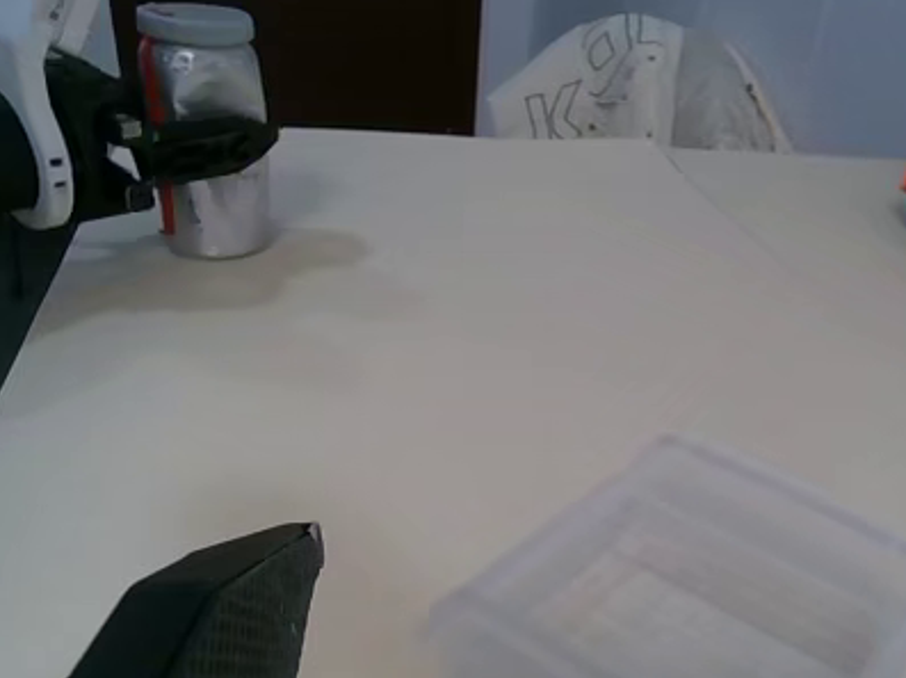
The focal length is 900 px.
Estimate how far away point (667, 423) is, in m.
0.365
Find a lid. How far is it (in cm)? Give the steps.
Position in the image: (192, 23)
Edges: (138, 23), (252, 23)
Apparent span = 252 - 138 = 114 px
True span ≈ 4.8 cm
Distance = focal length * true span / apparent span = 900 * 4.8 / 114 = 37.9 cm
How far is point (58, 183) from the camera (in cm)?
36.7
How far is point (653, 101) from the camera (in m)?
1.330
